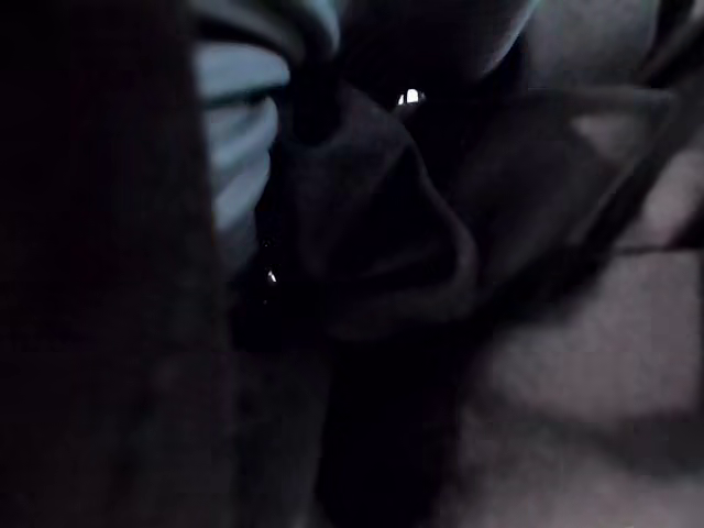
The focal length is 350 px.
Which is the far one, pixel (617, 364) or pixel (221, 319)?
pixel (617, 364)
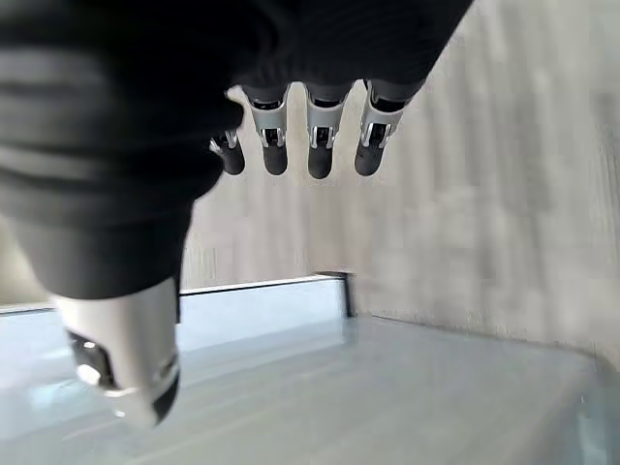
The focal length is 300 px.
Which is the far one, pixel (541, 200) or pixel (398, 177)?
pixel (398, 177)
